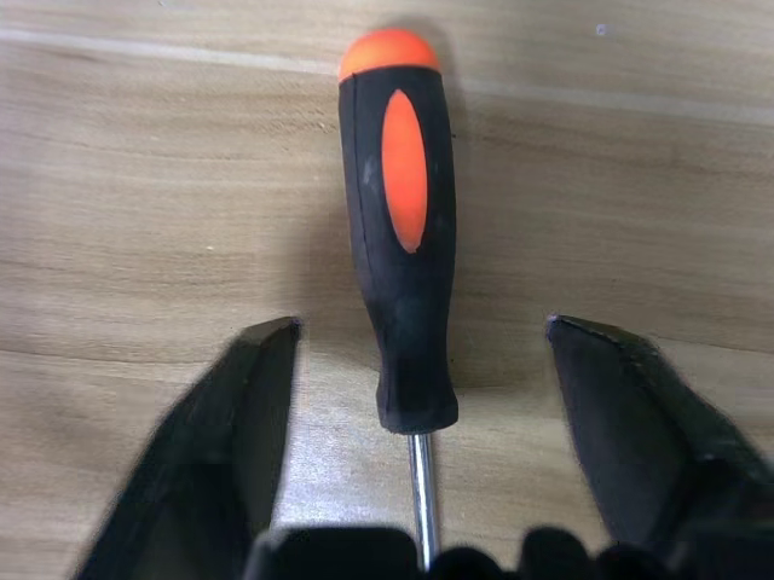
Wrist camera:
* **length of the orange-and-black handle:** 0.090 m
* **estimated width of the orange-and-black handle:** 0.023 m
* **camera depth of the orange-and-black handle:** 0.103 m
